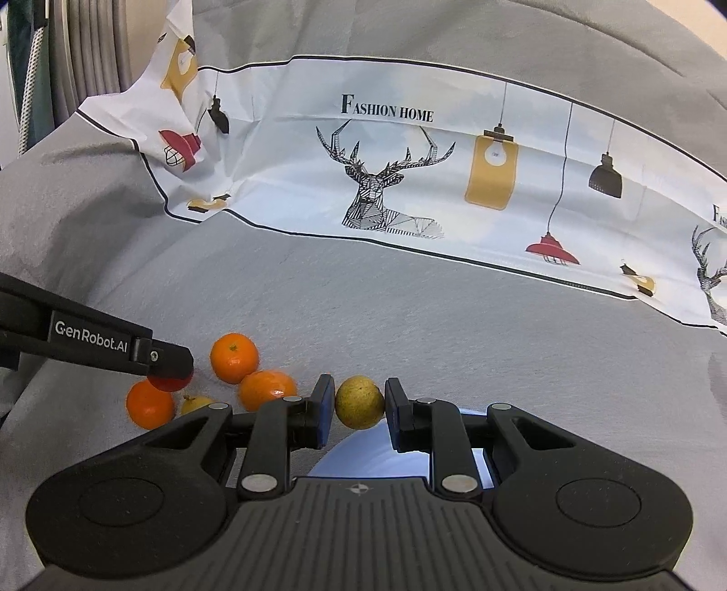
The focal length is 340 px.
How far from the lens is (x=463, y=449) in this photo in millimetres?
72

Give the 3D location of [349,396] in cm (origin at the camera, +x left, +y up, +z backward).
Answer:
(0.5, -3.8, -14.1)

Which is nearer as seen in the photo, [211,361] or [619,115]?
[211,361]

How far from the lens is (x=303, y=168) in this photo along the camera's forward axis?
1.548 ft

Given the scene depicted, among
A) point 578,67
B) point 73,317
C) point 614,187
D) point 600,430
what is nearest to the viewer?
point 73,317

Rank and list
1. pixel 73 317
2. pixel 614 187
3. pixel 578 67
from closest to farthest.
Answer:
pixel 73 317 → pixel 578 67 → pixel 614 187

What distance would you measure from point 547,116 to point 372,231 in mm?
297

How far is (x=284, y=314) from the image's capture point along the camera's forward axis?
30.9cm

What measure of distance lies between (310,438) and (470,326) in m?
0.242

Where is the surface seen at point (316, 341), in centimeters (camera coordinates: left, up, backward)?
(3.7, -3.1, -29.1)

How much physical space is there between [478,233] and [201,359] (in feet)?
1.157

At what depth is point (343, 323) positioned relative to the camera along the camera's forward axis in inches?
12.08

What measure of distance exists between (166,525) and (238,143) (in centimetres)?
54.0

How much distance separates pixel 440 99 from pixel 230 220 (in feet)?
1.045

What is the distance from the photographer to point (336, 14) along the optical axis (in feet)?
1.114

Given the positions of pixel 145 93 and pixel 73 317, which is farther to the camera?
pixel 145 93

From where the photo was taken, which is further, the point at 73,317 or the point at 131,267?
the point at 131,267

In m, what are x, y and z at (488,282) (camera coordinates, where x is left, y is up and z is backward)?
(-0.139, 0.025, -0.350)

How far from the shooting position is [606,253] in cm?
40.0

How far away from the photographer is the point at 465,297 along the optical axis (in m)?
0.335

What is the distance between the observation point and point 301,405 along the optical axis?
4.16 inches

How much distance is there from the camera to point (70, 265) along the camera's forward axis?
25.8cm

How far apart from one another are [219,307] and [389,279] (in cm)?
17.2
